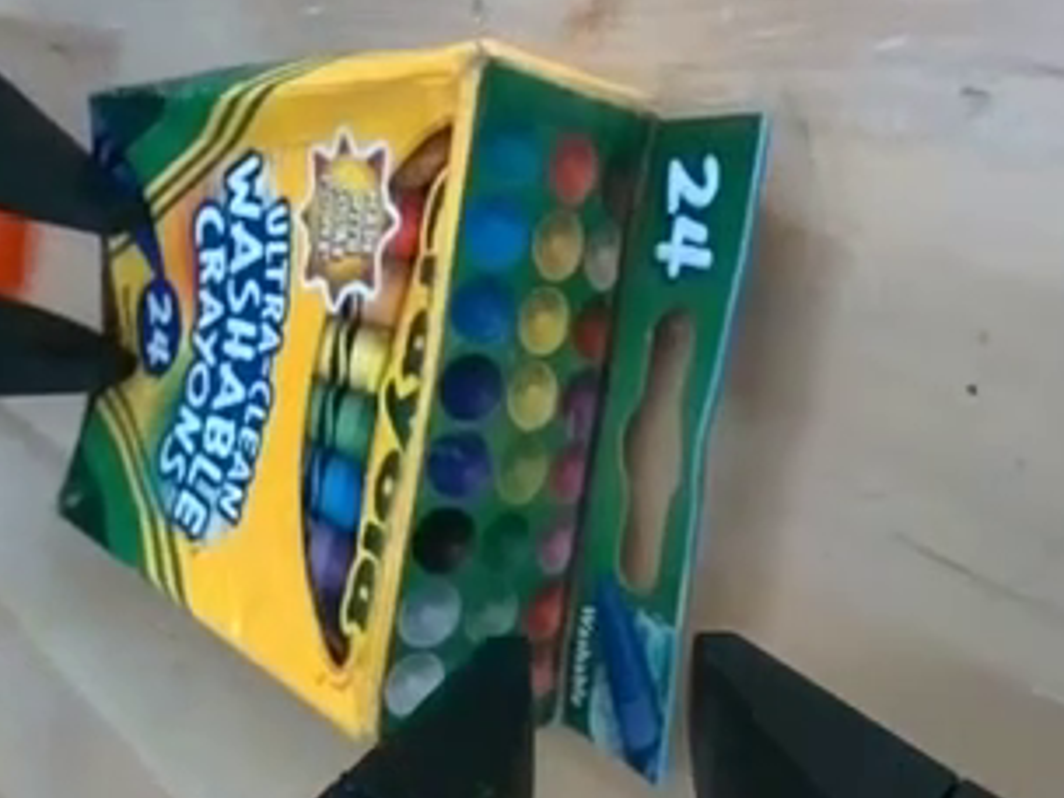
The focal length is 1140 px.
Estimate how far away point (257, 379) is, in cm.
14.6
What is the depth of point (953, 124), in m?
0.104
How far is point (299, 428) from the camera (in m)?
0.137
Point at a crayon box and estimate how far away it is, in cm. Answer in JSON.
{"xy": [425, 278], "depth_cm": 11.7}
